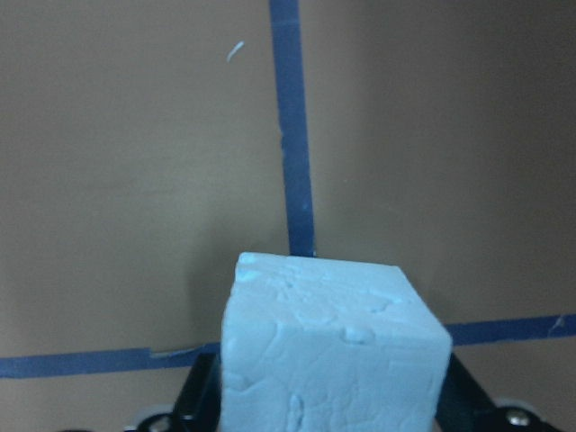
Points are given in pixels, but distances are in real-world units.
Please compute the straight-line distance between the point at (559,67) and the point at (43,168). 19.1 cm
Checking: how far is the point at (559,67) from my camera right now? 14.8 cm
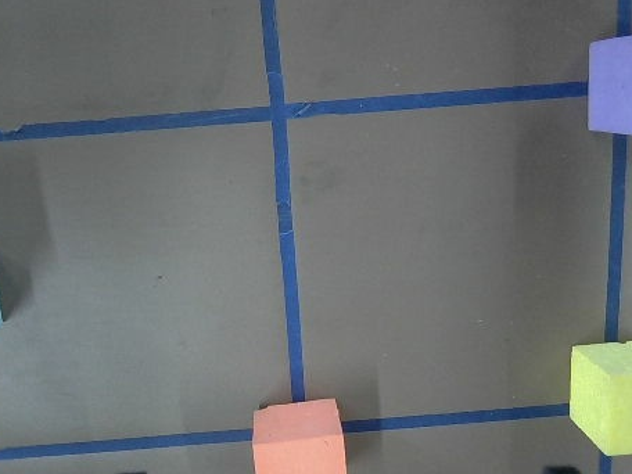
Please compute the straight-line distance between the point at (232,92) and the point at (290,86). 4.0 cm
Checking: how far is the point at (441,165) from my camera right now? 45.5 cm
